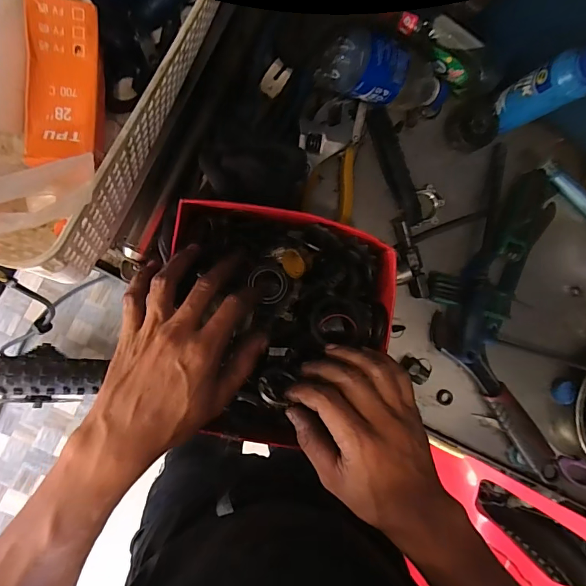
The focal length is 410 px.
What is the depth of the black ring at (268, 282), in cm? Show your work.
Edge pixels: (247, 284), (288, 284)
Physical size ≈ 3.8 cm
Size in the image = 288 − 247 = 41 px
Distance from the camera = focal length × physical size ÷ size in the image = 410 × 3.8 ÷ 41 = 38.0 cm
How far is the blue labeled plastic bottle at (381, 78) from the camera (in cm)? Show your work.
Edge pixels: (322, 54), (447, 96)
Physical size ≈ 14.6 cm
Size in the image = √((447 − 322)² + (96 − 54)²) = 132 px
Distance from the camera = focal length × physical size ÷ size in the image = 410 × 14.6 ÷ 132 = 45.3 cm
